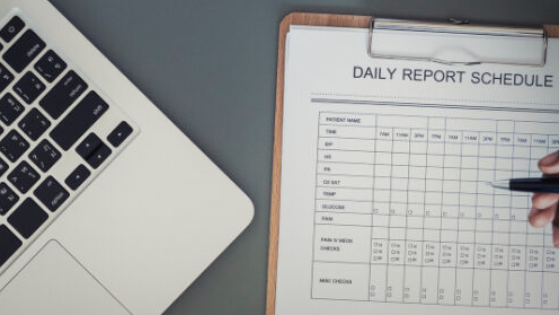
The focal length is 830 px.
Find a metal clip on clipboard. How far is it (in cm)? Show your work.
Position in the image: (459, 43)
Endpoints: (371, 38), (547, 47)
Apparent size = sqrt((547 - 371)^2 + (47 - 38)^2) = 176 px
Physical size: about 11.5 cm
Depth = focal length * physical size / apparent size = 830 * 11.5 / 176 = 54.2 cm
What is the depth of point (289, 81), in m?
0.544
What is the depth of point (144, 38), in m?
0.546
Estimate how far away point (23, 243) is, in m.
0.511
